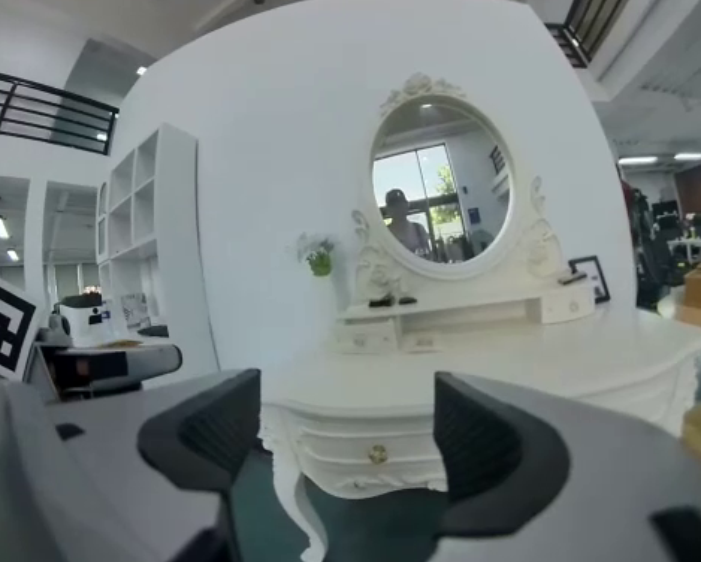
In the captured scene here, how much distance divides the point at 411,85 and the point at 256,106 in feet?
2.452

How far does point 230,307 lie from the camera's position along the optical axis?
40.68 inches

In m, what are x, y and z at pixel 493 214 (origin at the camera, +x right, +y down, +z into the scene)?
(0.450, -0.199, 0.619)

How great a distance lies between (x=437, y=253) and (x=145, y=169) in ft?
5.162

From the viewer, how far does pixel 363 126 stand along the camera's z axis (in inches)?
28.02

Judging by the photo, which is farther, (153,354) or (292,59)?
(292,59)

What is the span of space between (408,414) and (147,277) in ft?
5.788

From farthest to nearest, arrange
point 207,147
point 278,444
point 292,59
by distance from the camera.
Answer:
1. point 207,147
2. point 292,59
3. point 278,444

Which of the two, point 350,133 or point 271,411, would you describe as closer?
point 271,411

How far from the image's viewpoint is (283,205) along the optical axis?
34.10 inches

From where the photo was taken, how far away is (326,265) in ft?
2.317

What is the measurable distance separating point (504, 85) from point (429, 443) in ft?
3.375

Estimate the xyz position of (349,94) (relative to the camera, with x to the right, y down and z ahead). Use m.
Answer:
(-0.001, -0.722, 0.710)

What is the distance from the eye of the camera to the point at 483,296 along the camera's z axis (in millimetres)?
594

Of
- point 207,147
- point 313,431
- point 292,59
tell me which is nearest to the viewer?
point 313,431

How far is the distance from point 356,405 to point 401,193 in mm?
620

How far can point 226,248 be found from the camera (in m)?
1.004

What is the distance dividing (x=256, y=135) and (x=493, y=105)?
0.984 metres

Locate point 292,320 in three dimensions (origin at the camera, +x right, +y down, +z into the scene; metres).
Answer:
(-0.240, 0.166, 0.916)

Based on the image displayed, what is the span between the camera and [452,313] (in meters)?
0.653

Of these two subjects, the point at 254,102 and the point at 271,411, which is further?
the point at 254,102

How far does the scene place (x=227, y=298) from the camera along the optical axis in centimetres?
103.3

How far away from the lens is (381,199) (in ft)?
2.343
